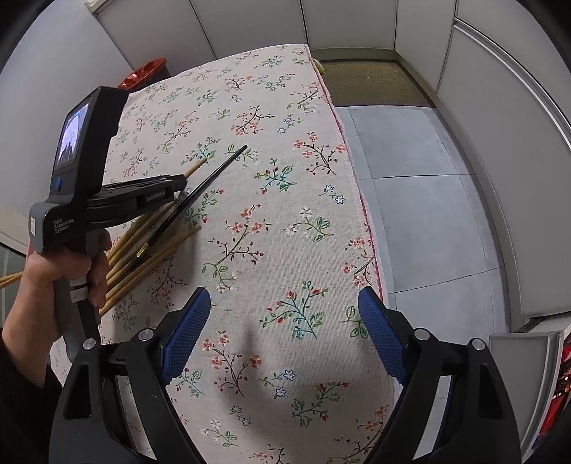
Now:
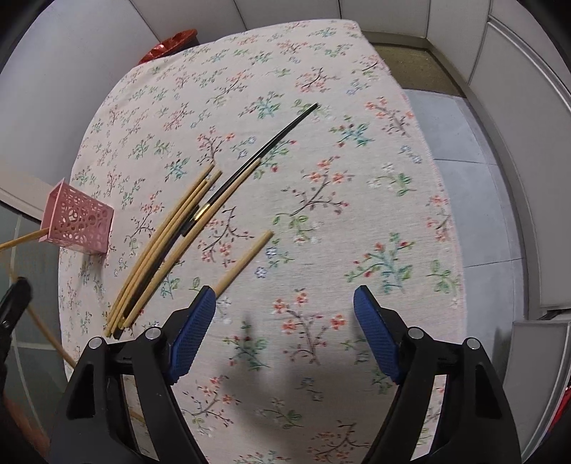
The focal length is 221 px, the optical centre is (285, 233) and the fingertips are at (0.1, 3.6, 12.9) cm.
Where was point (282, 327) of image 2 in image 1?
[211, 362]
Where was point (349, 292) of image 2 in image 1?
[263, 336]
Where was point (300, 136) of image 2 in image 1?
[228, 185]
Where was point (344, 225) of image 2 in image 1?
[259, 274]
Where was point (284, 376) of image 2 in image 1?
[217, 402]
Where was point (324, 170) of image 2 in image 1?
[246, 220]
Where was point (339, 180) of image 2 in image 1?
[257, 229]
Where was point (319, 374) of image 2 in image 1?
[245, 403]
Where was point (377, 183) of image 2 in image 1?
[294, 231]
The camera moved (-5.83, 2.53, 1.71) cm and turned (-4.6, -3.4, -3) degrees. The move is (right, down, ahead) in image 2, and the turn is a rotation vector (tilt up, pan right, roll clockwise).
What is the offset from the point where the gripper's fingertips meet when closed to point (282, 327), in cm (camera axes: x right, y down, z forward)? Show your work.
Match in image 1: (211, 362)
Lens distortion: too large to triangulate
Depth by eye ~ 15.6 cm
Right of the camera ~ -0.2 cm
Down from the camera ~ 7.1 cm
Offset = (right, down, depth) - fingertips = (-0.2, 7.1, 15.6) - (0.1, 3.6, 12.9) = (-0.3, 3.5, 2.7) cm
If I closed now, would that point be between the fingertips? no
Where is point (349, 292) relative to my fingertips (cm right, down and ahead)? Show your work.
Match in image 1: (263, 336)
Lens distortion: too large to triangulate
Depth by eye ~ 15.2 cm
Right of the camera ~ 4.6 cm
Down from the camera ~ 4.3 cm
Offset = (right, down, depth) - fingertips = (4.6, 4.3, 15.2) - (0.1, 3.6, 12.9) = (4.5, 0.7, 2.3) cm
If I closed now, would that point be between the fingertips? no
